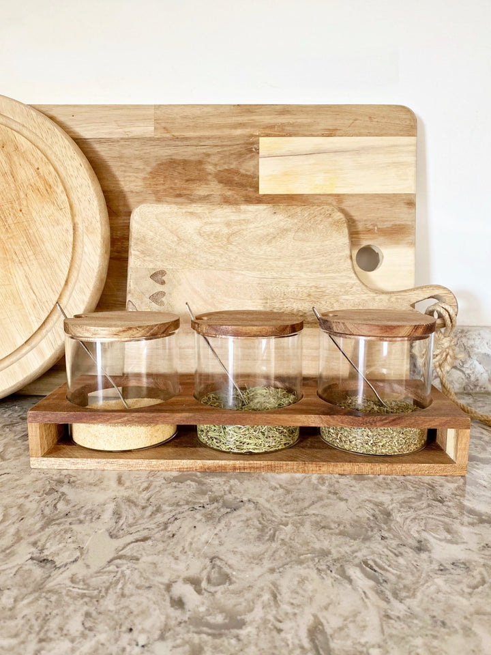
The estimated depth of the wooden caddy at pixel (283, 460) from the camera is 0.548m.
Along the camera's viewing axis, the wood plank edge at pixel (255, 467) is 0.549m out.
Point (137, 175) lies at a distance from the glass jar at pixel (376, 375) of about 0.291m.
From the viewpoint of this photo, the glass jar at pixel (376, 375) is 0.563m away.
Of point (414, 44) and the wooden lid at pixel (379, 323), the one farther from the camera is point (414, 44).
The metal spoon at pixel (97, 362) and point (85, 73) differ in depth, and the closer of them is the metal spoon at pixel (97, 362).
